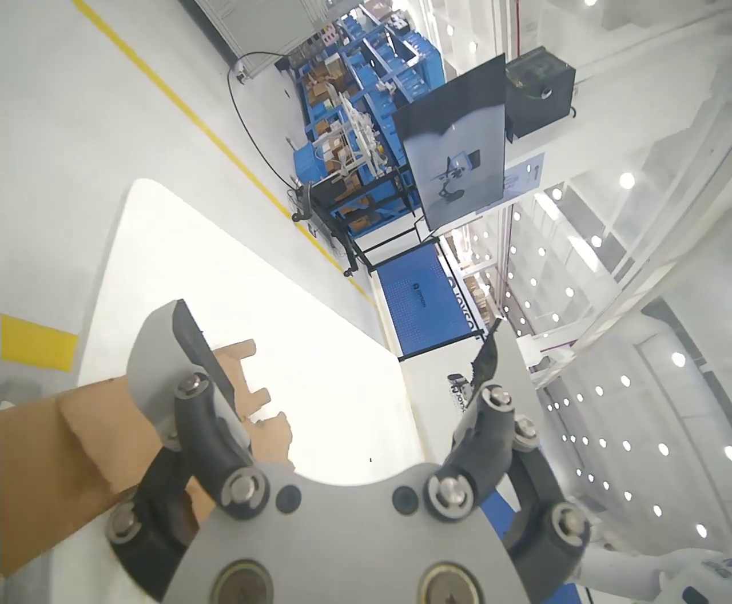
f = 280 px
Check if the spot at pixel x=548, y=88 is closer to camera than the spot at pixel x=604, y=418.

yes

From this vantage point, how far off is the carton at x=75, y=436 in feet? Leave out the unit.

0.5

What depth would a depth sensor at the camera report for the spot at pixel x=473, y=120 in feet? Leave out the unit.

6.6

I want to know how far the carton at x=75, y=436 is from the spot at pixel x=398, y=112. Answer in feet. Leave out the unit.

7.7

